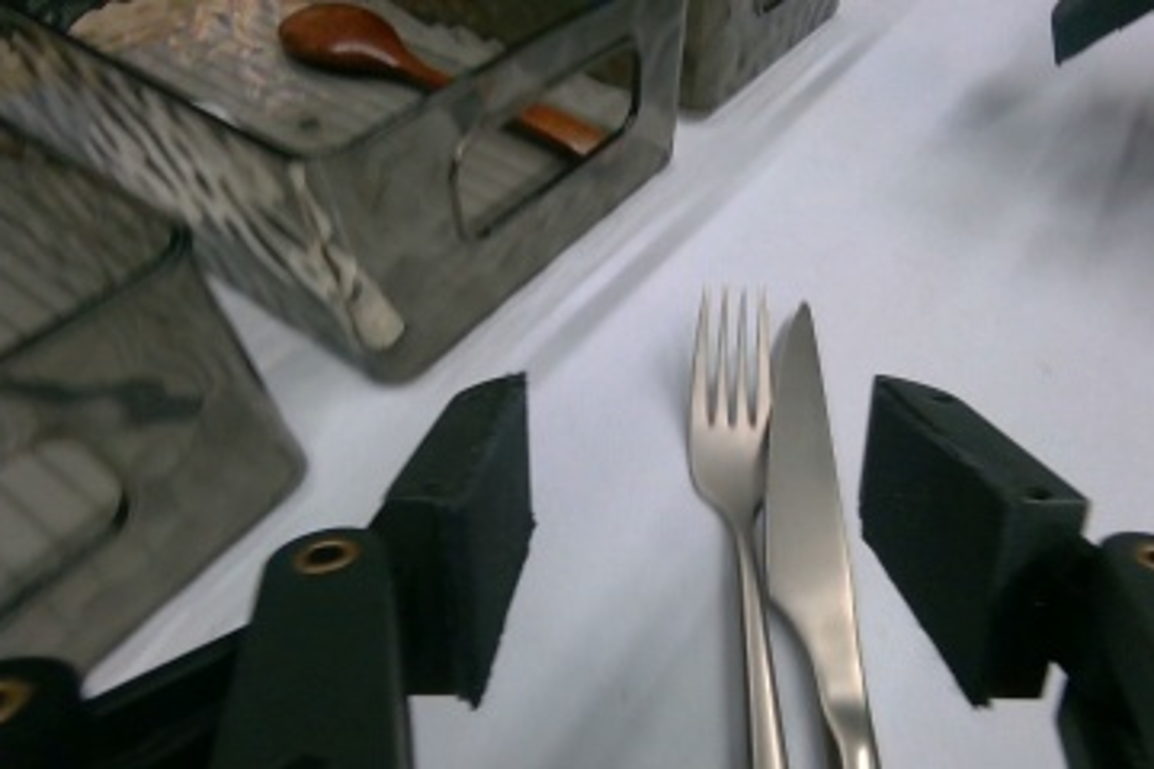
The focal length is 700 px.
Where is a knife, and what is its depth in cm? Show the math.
Location: (809, 584)
Opposite edges: (767, 546), (844, 536)
Size in the image = √((844 − 767)² + (546 − 536)²) = 78 px
Actual size ≈ 2.0 cm
Depth = focal length × actual size / size in the image = 700 × 2.0 / 78 = 17.9 cm
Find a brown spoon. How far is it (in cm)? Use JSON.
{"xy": [338, 36], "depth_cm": 29.6}
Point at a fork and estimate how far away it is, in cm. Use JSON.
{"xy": [729, 421], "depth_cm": 19.3}
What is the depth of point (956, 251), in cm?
25.1
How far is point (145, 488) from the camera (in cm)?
13.7
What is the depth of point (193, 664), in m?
0.064
